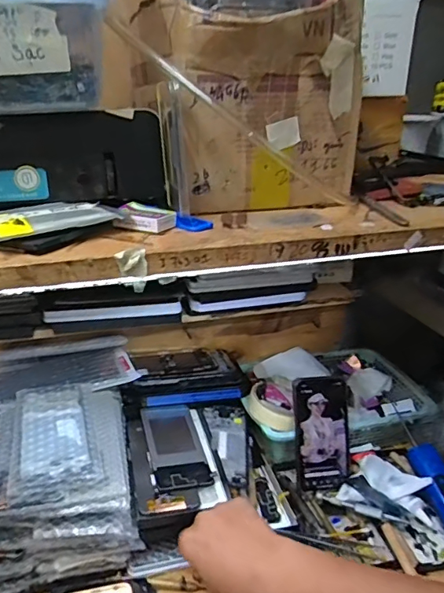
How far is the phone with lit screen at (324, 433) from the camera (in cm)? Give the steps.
Edges: (318, 376), (321, 490)
Physical size ~ 15.2 cm
Apparent size = sqrt((321 - 318)**2 + (490 - 376)**2) = 114 px
Focal length ~ 490 px
Distance from the camera = focal length * physical size / apparent size = 490 * 15.2 / 114 = 65.3 cm
